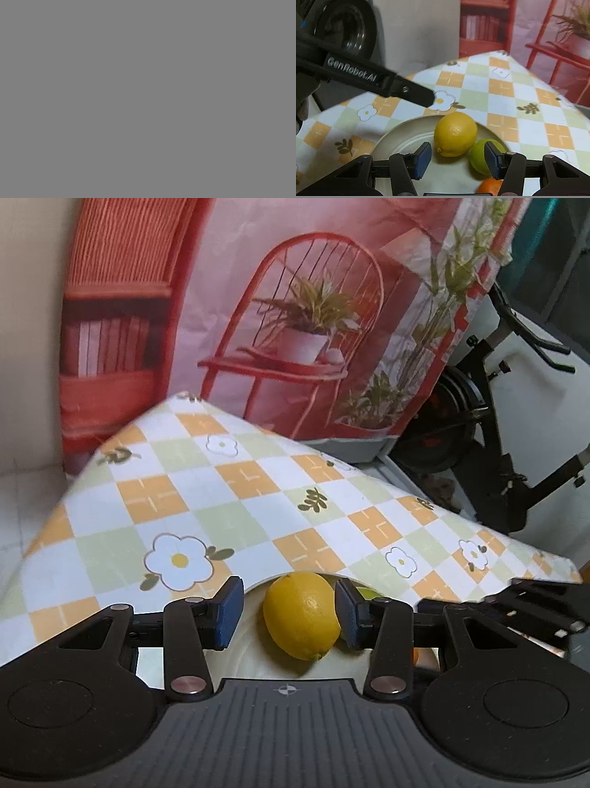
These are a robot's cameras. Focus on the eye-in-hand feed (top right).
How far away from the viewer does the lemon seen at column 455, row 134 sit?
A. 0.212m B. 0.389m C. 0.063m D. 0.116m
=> A. 0.212m
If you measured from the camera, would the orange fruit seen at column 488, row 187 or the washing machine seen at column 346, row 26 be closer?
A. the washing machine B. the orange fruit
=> B. the orange fruit
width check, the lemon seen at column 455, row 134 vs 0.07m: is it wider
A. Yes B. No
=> B. No
